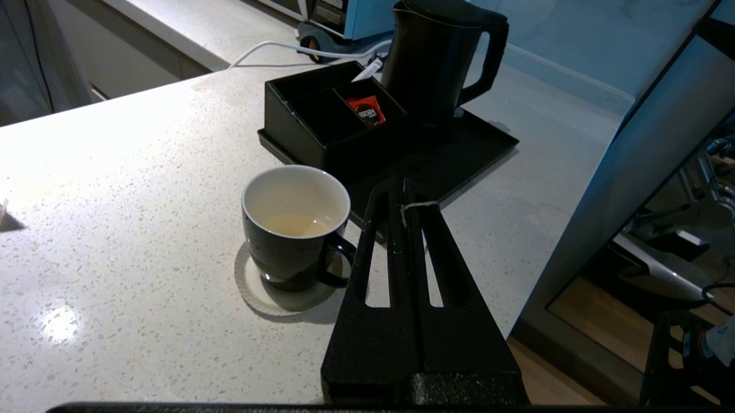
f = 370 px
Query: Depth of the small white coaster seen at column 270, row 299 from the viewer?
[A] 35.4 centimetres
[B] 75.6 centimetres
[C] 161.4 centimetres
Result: A
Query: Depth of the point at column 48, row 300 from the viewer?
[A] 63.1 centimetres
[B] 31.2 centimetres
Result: B
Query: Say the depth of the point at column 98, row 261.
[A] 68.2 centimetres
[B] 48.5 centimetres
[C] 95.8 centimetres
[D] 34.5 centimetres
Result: D
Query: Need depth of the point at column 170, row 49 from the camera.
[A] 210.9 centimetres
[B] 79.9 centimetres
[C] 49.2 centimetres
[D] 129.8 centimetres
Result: B
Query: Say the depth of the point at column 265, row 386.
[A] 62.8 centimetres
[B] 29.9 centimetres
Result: B
